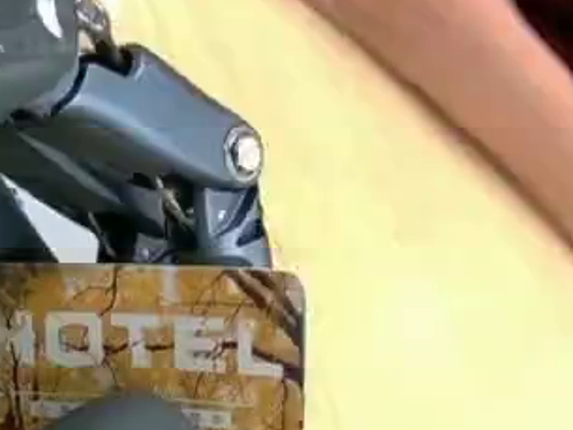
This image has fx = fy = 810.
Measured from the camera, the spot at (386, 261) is 37.5 cm away.
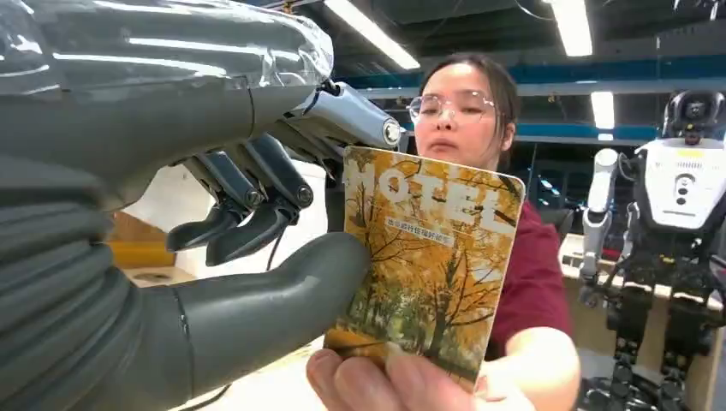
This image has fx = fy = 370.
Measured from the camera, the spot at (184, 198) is 79.9 cm away.
